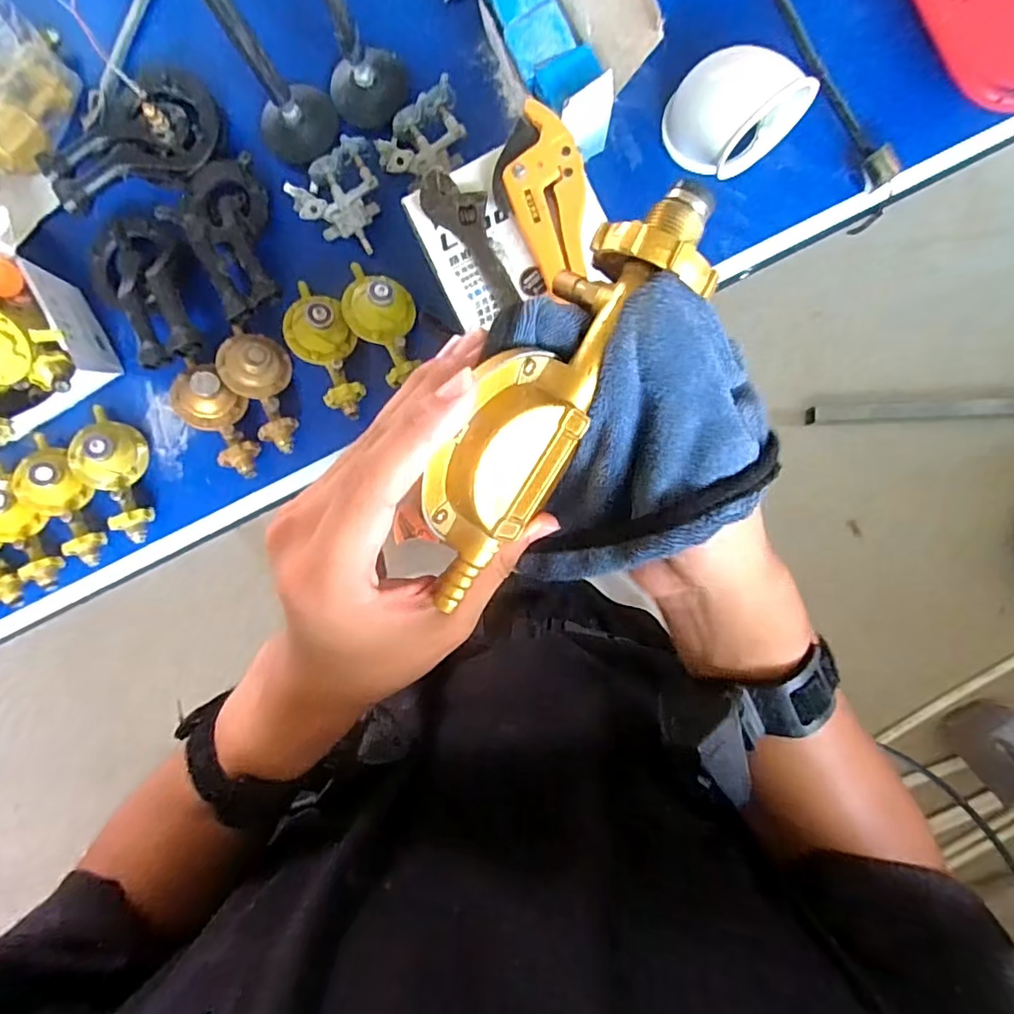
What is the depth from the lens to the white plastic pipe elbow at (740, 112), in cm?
60.5
